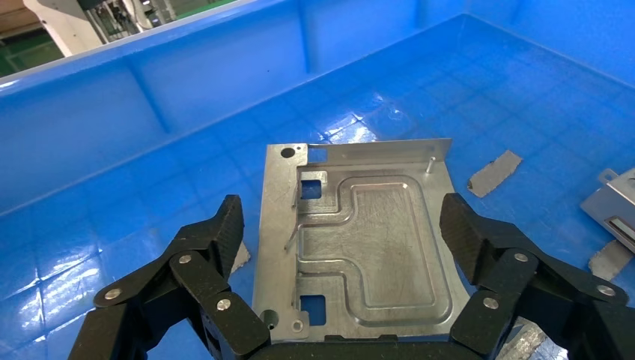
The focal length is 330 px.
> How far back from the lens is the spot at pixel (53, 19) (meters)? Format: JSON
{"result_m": 0.952}
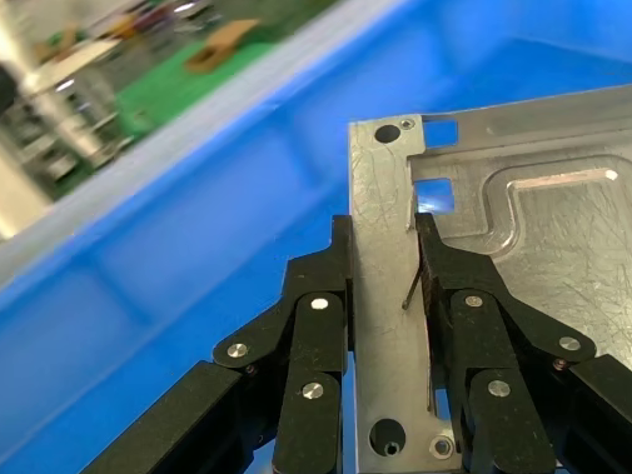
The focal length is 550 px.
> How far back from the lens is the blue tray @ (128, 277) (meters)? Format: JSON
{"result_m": 0.256}
